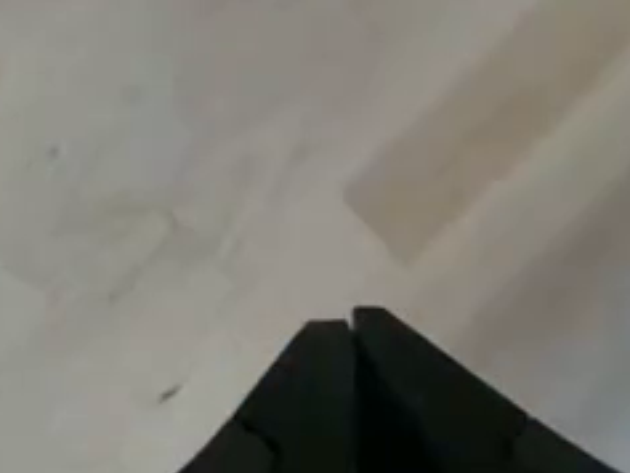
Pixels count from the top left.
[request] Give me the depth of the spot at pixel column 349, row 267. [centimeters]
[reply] The spot at pixel column 349, row 267 lies at roughly 32.3 centimeters from the camera.
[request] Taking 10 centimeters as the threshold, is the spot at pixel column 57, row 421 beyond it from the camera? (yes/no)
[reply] Yes
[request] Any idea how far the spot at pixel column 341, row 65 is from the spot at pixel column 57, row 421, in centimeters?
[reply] The Euclidean distance from the spot at pixel column 341, row 65 to the spot at pixel column 57, row 421 measures 15.4 centimeters.
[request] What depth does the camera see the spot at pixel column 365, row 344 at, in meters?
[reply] In this image, the depth of the spot at pixel column 365, row 344 is roughly 0.093 meters.
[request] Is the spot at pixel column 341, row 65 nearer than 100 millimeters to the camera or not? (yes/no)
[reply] No
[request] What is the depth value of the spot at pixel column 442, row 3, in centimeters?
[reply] The camera sees the spot at pixel column 442, row 3 at a depth of 28.6 centimeters.
